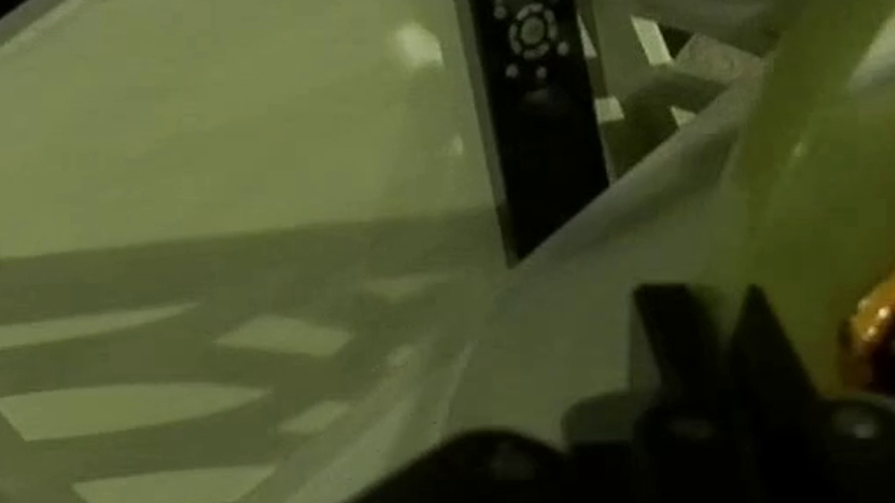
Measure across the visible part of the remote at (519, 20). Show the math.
Real span ~ 5.3 cm
Endpoints: (468, 31), (577, 9)
Apparent span = sqrt((577 - 468)**2 + (31 - 9)**2) = 111 px
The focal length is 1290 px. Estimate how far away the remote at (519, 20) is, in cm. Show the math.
Depth = focal length * real span / apparent span = 1290 * 5.3 / 111 = 61.6 cm
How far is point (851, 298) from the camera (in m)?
0.178
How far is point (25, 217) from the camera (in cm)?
55.2
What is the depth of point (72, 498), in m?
0.600
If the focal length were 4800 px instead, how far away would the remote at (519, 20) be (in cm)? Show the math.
Depth = focal length * real span / apparent span = 4800 * 5.3 / 111 = 229.2 cm
